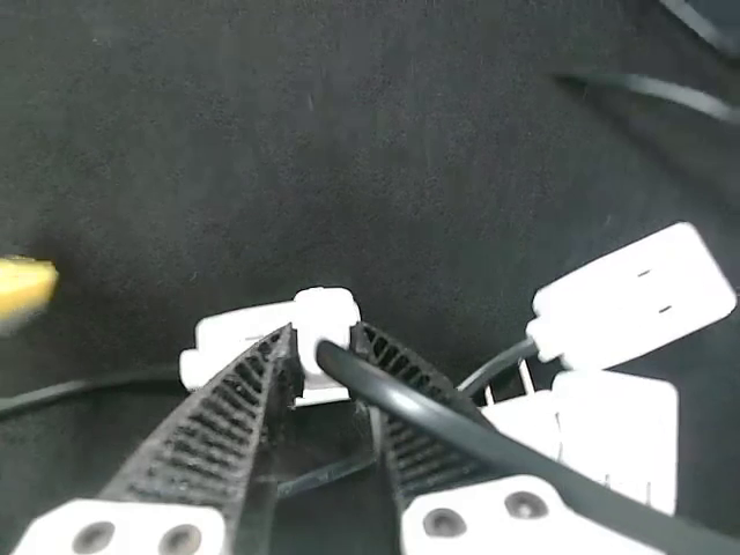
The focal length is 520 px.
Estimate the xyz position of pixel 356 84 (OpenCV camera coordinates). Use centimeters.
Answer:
(-0.2, -6.8, 19.2)

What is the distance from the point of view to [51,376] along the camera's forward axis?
0.571ft

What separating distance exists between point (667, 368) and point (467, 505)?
122 mm

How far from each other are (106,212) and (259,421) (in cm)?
12.4

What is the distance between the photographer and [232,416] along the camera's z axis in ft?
0.318

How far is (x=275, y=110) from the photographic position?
192mm

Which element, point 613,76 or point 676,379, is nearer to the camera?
point 676,379

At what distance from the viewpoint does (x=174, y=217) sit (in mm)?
185

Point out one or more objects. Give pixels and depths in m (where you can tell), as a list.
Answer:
- white plug (326, 316): 0.127 m
- black cord (393, 399)

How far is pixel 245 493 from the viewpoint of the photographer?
0.082 m

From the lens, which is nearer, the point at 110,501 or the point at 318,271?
the point at 110,501

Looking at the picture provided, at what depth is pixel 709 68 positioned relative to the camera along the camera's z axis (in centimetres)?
18.9

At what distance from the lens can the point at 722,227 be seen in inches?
6.96

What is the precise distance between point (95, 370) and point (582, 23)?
21.1 centimetres

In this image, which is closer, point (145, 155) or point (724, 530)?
point (724, 530)

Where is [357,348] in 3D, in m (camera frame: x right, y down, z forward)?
(-0.001, 0.019, 0.124)

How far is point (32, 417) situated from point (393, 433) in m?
0.137

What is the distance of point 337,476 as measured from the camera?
0.537ft
